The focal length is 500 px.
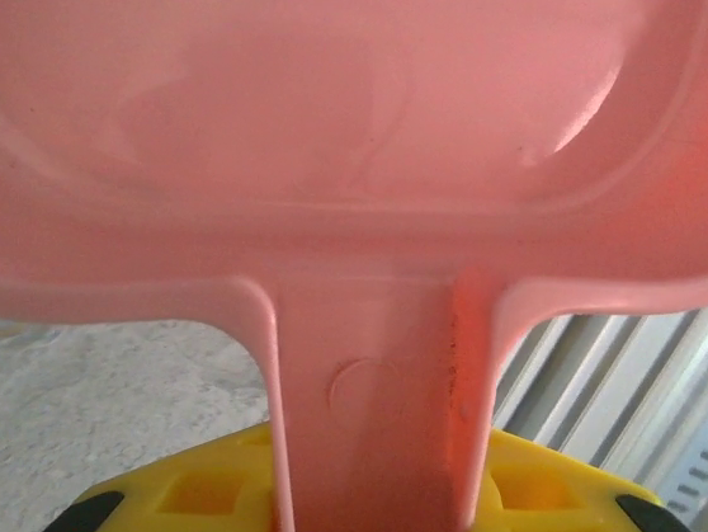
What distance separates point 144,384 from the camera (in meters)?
0.183

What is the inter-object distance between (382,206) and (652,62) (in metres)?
0.052

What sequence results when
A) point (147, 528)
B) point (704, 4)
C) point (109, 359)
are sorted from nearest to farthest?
point (147, 528) → point (704, 4) → point (109, 359)

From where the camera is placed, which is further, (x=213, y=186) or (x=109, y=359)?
(x=109, y=359)

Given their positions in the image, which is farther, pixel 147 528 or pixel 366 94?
pixel 366 94

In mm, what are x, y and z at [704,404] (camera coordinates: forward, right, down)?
(255, 182, 72)

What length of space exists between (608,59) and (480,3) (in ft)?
0.080

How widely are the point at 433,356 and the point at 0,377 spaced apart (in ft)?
0.574

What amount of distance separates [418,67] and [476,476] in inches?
2.43

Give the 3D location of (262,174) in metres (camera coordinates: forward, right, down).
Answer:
(0.082, -0.015, -0.015)

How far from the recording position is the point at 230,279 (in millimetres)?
52

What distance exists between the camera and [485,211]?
0.081 meters

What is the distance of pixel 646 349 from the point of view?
238 mm

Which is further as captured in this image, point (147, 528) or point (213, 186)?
point (213, 186)

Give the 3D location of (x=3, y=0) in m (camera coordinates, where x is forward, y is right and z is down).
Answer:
(0.073, -0.052, -0.039)

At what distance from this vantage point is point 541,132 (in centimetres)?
8.5

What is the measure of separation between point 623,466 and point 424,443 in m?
0.248

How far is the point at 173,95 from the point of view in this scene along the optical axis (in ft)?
0.259

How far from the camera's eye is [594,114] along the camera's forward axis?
8.4 cm

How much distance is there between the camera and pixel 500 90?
0.271 ft

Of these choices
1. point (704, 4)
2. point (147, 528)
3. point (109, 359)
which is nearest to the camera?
point (147, 528)

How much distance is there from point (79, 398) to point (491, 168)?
0.550 ft

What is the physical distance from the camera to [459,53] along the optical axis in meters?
0.081
